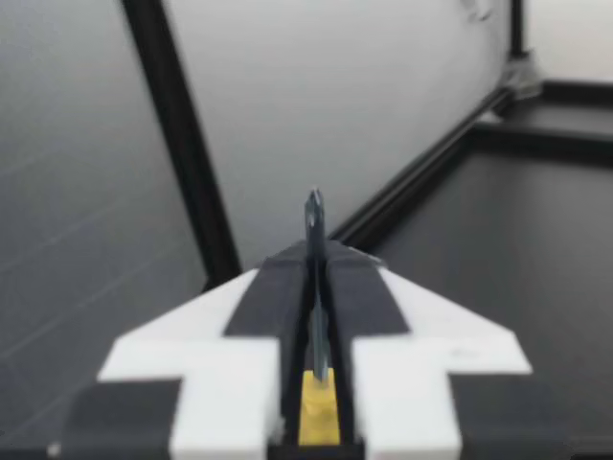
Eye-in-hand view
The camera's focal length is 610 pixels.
**Straight-line distance, the point at x=11, y=291 to the point at x=327, y=122 (mm)?**
Approximately 293 millimeters.

**Pick the nearer of the point at x=11, y=291 and the point at x=327, y=122.**
The point at x=11, y=291.

**The point at x=7, y=85 is how far from the camera (mm)?**
Approximately 325 millimeters.

**Is the point at x=417, y=161 further back in the scene than the point at x=239, y=165?**
Yes.

**I want to know how far the point at x=62, y=244 is from the camera. Measure in mm.**
Approximately 373 millimeters.

**What's the depth to the point at x=111, y=220 (mm)?**
Approximately 395 millimeters.

**What distance separates the point at x=7, y=85 from the point at x=111, y=220 (mm)?**
Approximately 105 millimeters.

